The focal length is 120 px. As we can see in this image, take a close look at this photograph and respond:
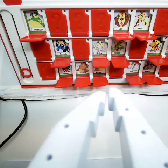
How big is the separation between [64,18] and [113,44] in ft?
0.280

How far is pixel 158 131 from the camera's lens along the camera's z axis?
238mm

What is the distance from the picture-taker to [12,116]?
255 mm

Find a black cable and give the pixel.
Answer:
(25, 112)

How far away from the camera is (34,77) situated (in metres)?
0.232

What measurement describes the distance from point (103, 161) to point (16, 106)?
0.200 meters

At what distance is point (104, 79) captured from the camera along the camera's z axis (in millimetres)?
227

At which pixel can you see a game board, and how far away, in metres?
[100, 45], 0.202 metres

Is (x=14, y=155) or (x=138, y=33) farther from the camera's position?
(x=14, y=155)

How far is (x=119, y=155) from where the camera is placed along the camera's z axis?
0.237 m

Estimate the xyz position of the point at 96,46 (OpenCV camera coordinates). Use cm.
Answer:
(2.0, -6.4, 20.3)

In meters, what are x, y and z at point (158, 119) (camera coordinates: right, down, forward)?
(0.153, 0.073, 0.243)

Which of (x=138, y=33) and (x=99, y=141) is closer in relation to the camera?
(x=138, y=33)

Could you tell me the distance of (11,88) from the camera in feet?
0.835

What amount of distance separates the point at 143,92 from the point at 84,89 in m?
0.124

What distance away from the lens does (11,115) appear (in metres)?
0.255

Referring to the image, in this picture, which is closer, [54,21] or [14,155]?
[54,21]

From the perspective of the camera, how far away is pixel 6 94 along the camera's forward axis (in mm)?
253

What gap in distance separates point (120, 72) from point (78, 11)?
0.407 feet
